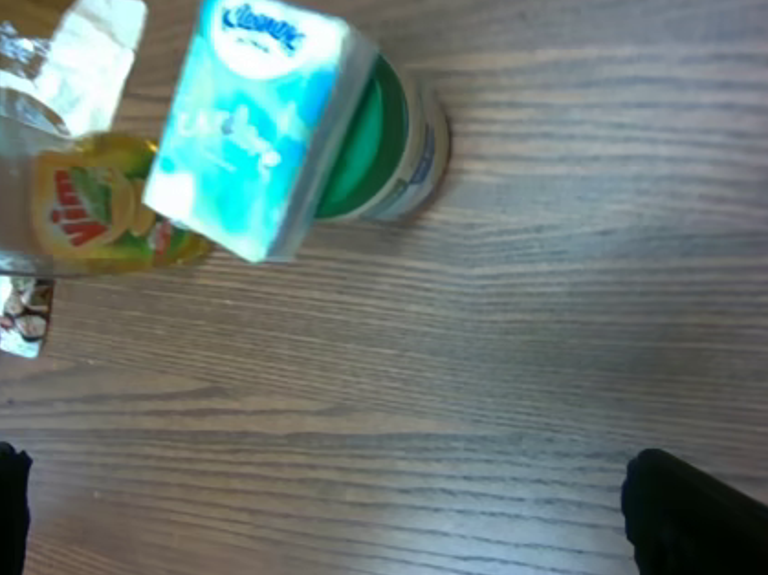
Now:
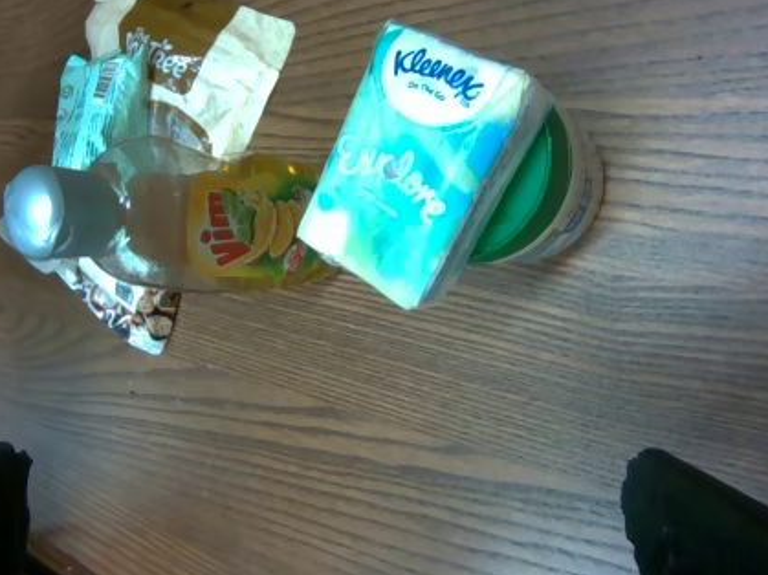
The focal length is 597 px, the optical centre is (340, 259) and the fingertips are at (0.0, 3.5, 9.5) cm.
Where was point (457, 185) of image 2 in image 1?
[290, 135]
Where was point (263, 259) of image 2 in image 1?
[124, 238]
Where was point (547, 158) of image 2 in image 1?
[379, 107]
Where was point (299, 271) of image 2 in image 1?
[168, 251]
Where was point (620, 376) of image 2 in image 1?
[479, 318]
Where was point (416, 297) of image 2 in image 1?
[263, 250]
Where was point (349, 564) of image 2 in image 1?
[248, 540]
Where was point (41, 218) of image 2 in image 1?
out of view
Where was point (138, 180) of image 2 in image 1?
out of view
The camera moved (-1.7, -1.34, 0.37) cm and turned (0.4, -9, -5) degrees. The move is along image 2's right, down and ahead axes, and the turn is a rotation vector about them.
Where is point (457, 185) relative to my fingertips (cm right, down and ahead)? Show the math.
In image 1: (290, 135)
Lens distortion: small
Without the rotation = (290, 135) rotated by (-0.4, 9, 5) degrees = (395, 139)
Disparity in x = 395 - 457 = -62 px
Pixels from centre = 395 - 340 = 55 px
Depth = (focal length * move right - pixels from centre * move ahead) / disparity = (597 * (-1.7) - 55 * 0.37) / (-62) = (-1014.9 - 20.35) / (-62) = -1035.25 / (-62) = 16.7 cm
Right of the camera = (x - centre x) * depth / focal length = (457 - 340) * 16.7 / 597 = 3.3 cm
Down from the camera = (y - centre y) * depth / focal length = (185 - 259) * 16.7 / 597 = -2.1 cm
Offset = (right, down, depth) - fingertips = (3.3, -2.1, 16.7) - (0.0, 3.5, 9.5) = (3.3, -5.6, 7.2) cm
Is that point where the fingertips would close? no
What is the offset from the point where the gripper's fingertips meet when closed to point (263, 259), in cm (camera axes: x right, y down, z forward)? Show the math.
In image 1: (124, 238)
Lens distortion: small
Without the rotation = (124, 238) rotated by (-0.4, 9, 5) degrees = (227, 229)
Disparity in x = 227 - 263 = -36 px
Pixels from centre = 227 - 340 = -113 px
Depth = (focal length * move right - pixels from centre * move ahead) / disparity = (597 * (-1.7) - (-113) * 0.37) / (-36) = (-1014.9 - (-41.81)) / (-36) = -973.09 / (-36) = 27.0 cm
Right of the camera = (x - centre x) * depth / focal length = (263 - 340) * 27.0 / 597 = -3.5 cm
Down from the camera = (y - centre y) * depth / focal length = (259 - 259) * 27.0 / 597 = 0.0 cm
Offset = (right, down, depth) - fingertips = (-3.5, 0.0, 27.0) - (0.0, 3.5, 9.5) = (-3.5, -3.5, 17.5) cm
Is that point where the fingertips would close? no
